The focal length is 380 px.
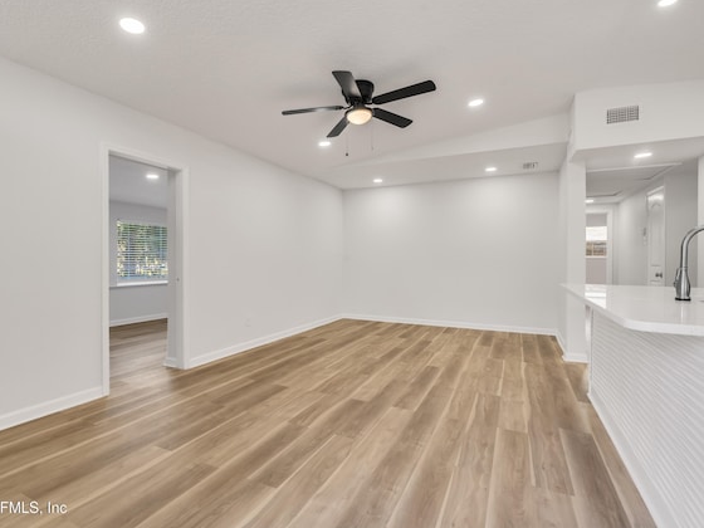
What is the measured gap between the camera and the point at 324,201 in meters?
6.77

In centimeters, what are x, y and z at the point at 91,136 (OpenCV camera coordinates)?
(-222, -108, 314)

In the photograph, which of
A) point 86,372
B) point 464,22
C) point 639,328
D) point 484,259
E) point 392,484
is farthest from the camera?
point 484,259

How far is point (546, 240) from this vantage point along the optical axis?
235 inches

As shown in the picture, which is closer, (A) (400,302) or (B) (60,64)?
(B) (60,64)

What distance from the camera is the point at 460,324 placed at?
21.3 ft

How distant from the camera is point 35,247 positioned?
2.78 meters

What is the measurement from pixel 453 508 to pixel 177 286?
129 inches

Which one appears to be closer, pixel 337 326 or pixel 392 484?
pixel 392 484

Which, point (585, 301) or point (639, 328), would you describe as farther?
point (585, 301)

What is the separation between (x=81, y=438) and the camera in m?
2.50

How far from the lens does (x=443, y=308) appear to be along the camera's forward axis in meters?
6.62

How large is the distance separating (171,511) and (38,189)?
2.52 metres

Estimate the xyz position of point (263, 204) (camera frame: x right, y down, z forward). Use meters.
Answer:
(-1.22, -0.82, 5.18)

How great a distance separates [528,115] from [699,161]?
1935 mm

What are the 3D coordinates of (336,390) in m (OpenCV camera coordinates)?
(-0.15, 1.14, 3.47)

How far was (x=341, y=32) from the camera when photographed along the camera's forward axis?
8.49ft

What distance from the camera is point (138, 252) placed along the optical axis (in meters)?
7.60

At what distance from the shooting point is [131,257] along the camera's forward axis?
744cm

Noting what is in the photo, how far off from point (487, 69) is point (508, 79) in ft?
1.08

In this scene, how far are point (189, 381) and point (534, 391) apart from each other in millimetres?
3212

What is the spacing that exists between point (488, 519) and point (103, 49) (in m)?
3.68

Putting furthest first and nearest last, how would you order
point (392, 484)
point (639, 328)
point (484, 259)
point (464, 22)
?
point (484, 259) → point (464, 22) → point (392, 484) → point (639, 328)
